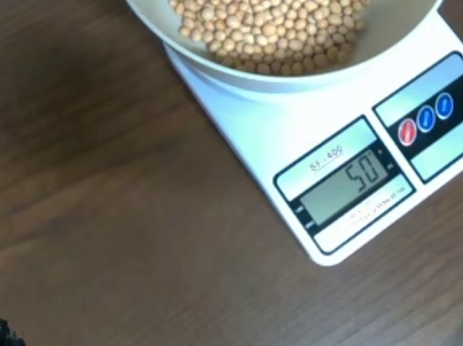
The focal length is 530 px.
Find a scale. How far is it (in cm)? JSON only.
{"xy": [350, 148], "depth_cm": 30.6}
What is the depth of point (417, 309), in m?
0.309
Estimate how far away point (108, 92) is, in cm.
32.3
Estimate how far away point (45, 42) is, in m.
0.327
